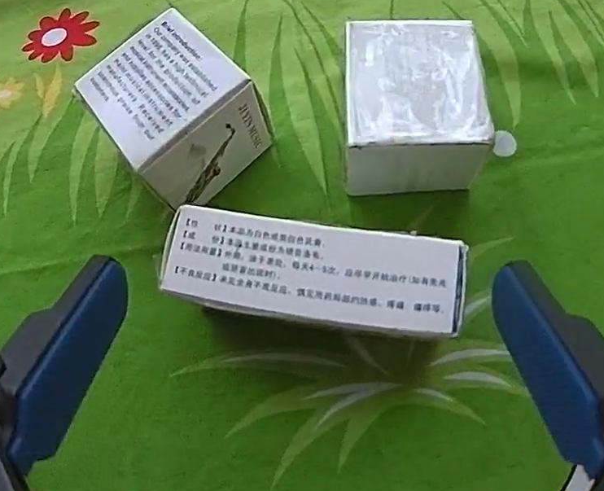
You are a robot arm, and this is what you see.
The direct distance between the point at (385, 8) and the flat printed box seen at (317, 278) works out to 11.7 centimetres.
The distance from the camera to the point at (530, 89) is 16.1 centimetres.
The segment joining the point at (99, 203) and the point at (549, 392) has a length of 14.8 centimetres.
